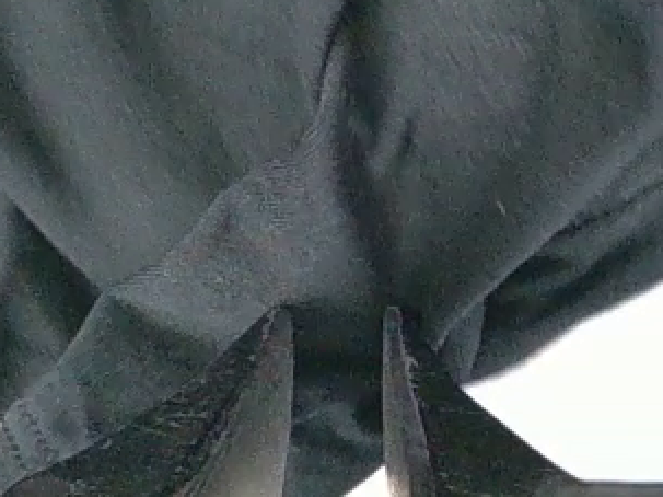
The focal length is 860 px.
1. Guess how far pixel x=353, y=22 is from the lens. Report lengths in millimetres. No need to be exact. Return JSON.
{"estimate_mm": 119}
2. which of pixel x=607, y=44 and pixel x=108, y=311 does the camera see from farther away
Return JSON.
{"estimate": "pixel x=108, y=311"}
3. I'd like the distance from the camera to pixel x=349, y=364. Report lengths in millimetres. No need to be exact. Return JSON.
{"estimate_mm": 148}
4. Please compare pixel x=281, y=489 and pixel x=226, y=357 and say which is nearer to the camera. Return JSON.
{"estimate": "pixel x=226, y=357"}
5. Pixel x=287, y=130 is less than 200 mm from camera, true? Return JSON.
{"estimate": true}
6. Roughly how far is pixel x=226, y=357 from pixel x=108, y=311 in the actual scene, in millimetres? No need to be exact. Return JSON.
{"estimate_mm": 47}
